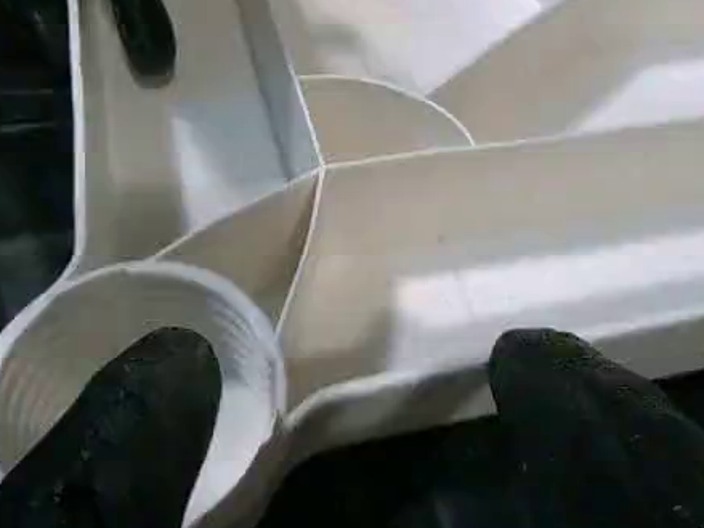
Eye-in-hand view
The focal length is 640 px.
How far off is point column 417, row 496 from whoever took this picture?
[A] 14 centimetres
[B] 27 centimetres

A

From the camera's point of view, which is nearer: point column 432, row 493 or point column 55, row 89?
[A] point column 432, row 493
[B] point column 55, row 89

A

How far off is point column 374, row 145 from whoever took this picture?
[A] 18 centimetres
[B] 5 centimetres
[C] 10 centimetres

A

Distance of point column 441, row 525 from the lens?
[A] 13 centimetres
[B] 9 centimetres

A

Camera distance of point column 427, row 498?
[A] 14 centimetres
[B] 27 centimetres

A

